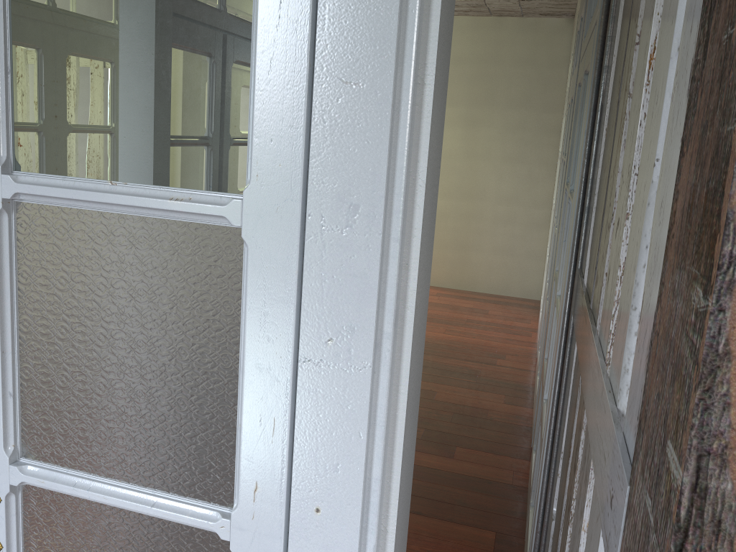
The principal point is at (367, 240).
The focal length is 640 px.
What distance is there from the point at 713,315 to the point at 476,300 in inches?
257

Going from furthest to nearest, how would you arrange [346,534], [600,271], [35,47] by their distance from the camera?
[600,271]
[35,47]
[346,534]

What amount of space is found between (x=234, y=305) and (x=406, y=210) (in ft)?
0.85

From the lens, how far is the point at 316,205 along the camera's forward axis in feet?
2.44

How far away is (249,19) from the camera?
76cm

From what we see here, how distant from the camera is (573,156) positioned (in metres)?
2.41

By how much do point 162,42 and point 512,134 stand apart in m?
6.37

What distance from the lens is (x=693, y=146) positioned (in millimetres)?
500

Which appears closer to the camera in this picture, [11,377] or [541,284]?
[11,377]

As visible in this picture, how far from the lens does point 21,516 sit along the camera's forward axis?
98 centimetres

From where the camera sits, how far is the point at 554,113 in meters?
6.69

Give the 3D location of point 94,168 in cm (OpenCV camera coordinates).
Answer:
(-36, -10, 85)

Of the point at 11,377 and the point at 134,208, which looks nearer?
the point at 134,208

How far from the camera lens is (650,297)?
65cm

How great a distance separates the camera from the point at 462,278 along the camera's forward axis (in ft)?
23.7

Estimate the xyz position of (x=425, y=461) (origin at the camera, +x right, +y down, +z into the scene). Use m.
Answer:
(0.30, 1.18, 3.38)

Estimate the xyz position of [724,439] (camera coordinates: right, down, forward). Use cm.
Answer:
(23, 13, 41)

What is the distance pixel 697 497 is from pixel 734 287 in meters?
0.14

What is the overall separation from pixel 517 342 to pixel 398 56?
5069mm

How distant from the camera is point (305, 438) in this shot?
2.60 ft

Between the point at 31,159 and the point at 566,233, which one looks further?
the point at 566,233

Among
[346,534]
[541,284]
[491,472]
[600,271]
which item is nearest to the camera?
[346,534]

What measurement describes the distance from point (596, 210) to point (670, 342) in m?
0.96
